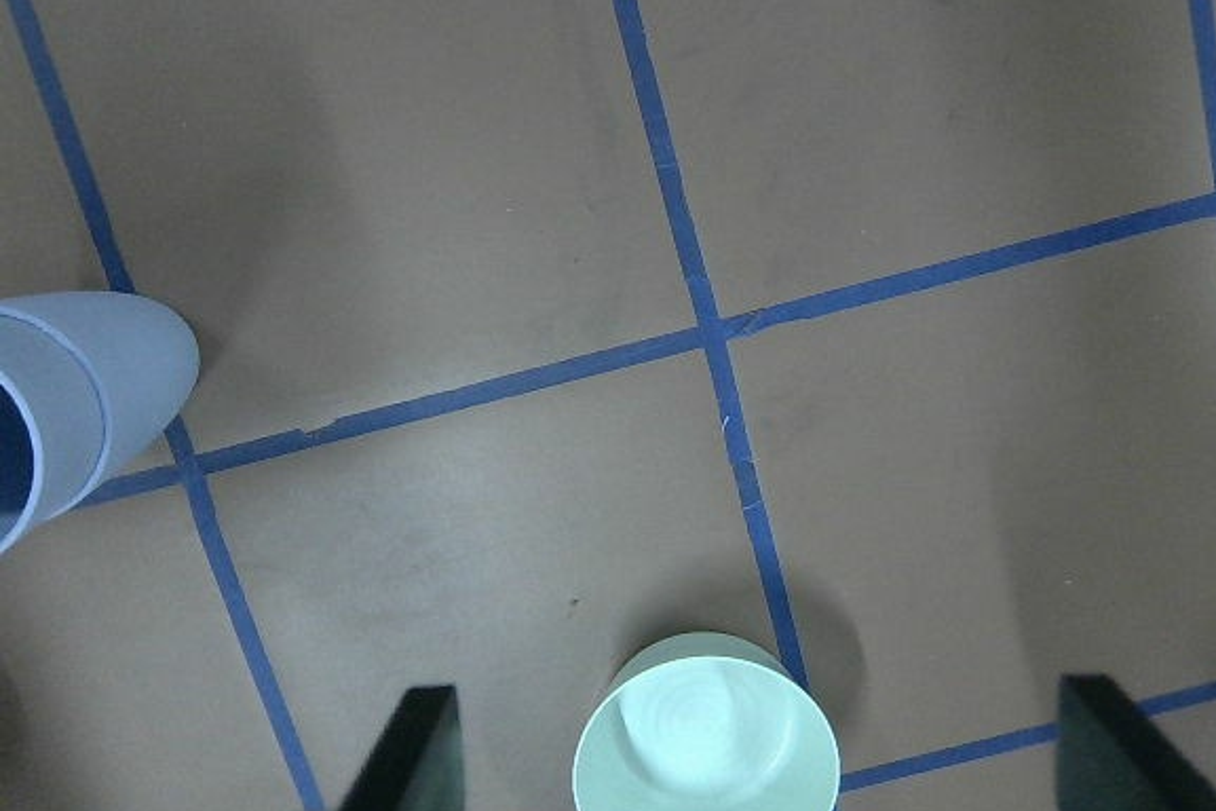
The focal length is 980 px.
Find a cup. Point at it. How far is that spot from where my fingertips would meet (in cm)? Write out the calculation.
Where the fingertips would meet: at (752, 705), depth ≈ 16.0 cm
Cup: at (706, 750), depth ≈ 48.0 cm
Ahead = object depth − fingertip depth = 48.0 − 16.0 = 32.0 cm
Right of the fingertips ≈ 0.1 cm
Down from the fingertips ≈ 13.7 cm
Distance = √(ahead² + right² + down²) = √(32.0² + 0.1² + 13.7²) = 34.8 cm
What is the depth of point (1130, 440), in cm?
45.5
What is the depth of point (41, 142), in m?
0.411
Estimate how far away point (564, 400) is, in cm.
44.2
